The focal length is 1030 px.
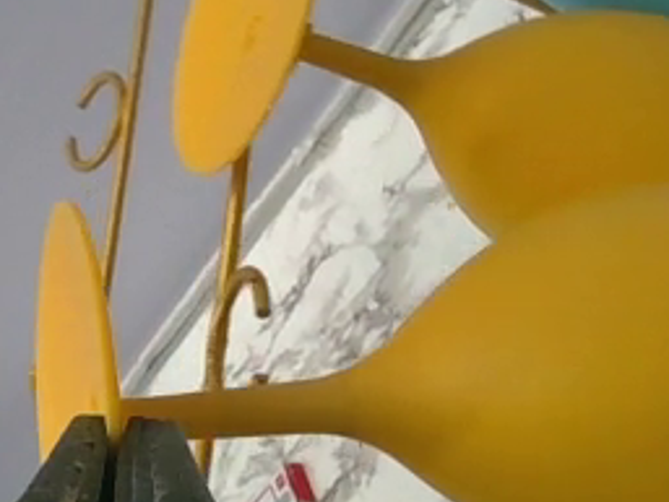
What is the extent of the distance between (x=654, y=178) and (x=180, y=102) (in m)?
0.122

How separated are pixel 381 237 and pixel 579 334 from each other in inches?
21.68

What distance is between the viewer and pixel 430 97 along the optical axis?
27.7cm

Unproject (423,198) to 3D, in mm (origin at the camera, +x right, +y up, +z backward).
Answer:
(57, 34, -709)

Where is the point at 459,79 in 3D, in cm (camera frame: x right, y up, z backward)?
(3.1, 4.4, -27.7)

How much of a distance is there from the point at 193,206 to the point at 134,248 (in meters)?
0.065

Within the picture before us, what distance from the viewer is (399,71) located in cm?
27.0

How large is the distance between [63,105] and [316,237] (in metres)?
0.215

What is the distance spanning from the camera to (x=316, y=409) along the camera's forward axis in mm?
184

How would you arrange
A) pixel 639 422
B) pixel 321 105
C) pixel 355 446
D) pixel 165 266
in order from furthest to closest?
pixel 165 266 → pixel 321 105 → pixel 355 446 → pixel 639 422

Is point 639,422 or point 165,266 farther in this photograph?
point 165,266

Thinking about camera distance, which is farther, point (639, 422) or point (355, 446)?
point (355, 446)

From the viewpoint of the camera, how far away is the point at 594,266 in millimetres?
187

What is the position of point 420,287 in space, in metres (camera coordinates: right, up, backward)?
(0.054, -0.025, -0.689)

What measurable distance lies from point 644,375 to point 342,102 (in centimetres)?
64.1

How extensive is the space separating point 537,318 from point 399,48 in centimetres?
60.3

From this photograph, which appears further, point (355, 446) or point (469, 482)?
point (355, 446)

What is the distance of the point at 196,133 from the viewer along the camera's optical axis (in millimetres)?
259

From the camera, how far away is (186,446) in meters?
0.127

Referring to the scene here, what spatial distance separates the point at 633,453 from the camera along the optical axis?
18.0cm

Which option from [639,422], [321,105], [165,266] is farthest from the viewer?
[165,266]

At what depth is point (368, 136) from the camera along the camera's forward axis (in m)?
0.771

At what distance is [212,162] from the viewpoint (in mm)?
248
